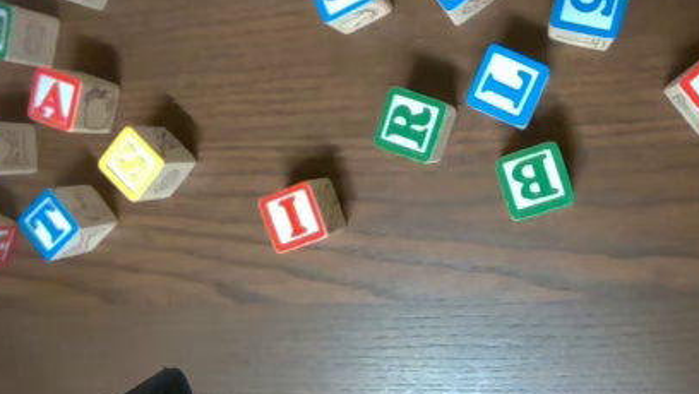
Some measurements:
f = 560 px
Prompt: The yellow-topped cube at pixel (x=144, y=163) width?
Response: About 0.042 metres

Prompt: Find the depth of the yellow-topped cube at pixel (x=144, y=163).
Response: About 0.291 metres

